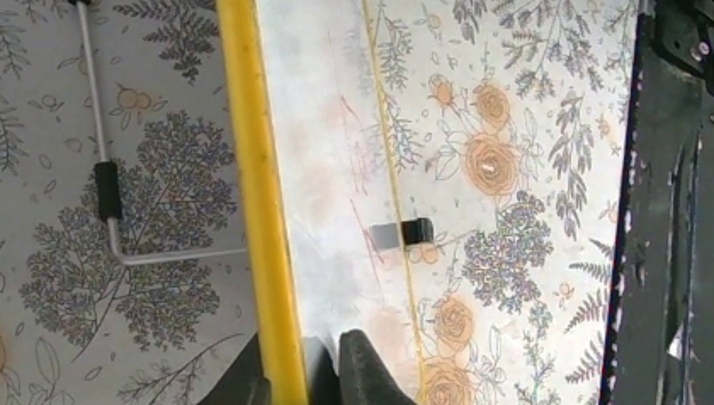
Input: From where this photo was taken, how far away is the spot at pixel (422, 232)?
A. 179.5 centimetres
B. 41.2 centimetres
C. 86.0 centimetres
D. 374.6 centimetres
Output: B
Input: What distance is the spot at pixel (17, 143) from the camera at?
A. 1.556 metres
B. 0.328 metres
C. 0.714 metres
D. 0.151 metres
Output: B
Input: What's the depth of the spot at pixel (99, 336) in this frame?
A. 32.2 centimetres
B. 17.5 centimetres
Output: A
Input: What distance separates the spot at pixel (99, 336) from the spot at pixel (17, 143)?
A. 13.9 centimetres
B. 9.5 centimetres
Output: B
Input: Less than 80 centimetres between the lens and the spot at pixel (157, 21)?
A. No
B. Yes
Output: B
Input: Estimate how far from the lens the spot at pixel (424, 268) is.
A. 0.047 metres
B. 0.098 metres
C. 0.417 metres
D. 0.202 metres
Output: C
